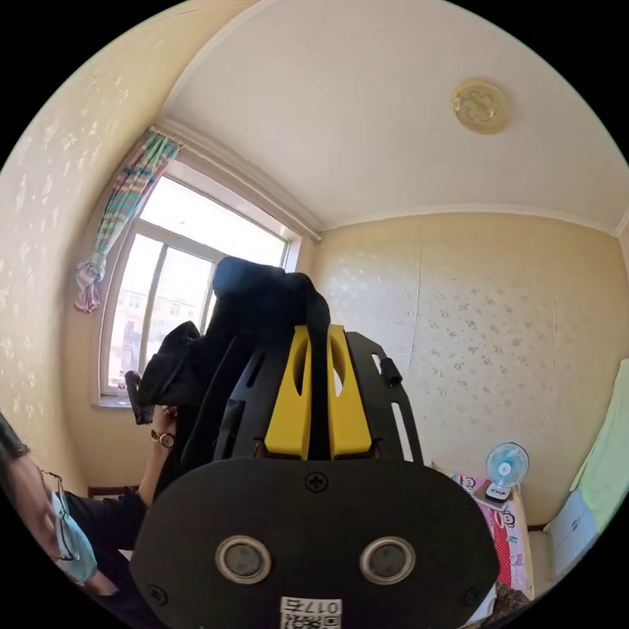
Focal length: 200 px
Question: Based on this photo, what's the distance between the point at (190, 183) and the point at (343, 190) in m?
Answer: 1.61 m

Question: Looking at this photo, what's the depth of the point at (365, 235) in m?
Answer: 2.16 m

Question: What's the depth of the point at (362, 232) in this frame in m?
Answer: 2.20 m

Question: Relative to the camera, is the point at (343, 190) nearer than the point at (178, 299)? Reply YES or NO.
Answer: NO

